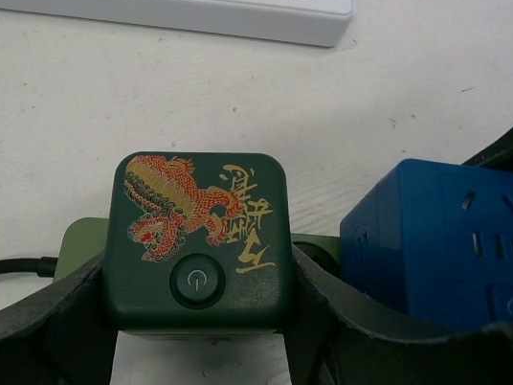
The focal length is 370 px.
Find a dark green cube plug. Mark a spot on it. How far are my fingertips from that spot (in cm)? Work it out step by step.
Where the fingertips would meet: pixel (204, 250), depth: about 14.8 cm
Dark green cube plug: pixel (198, 255), depth: about 10.7 cm
Ahead = object depth - fingertip depth = 10.7 - 14.8 = -4.1 cm
Right of the fingertips: about 0.1 cm
Down from the fingertips: about -0.5 cm
Total distance = sqrt(ahead^2 + right^2 + down^2) = sqrt((-4.1)^2 + 0.1^2 + (-0.5)^2) = 4.1 cm
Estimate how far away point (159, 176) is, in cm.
11.9
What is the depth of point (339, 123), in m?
0.233
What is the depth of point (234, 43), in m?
0.248
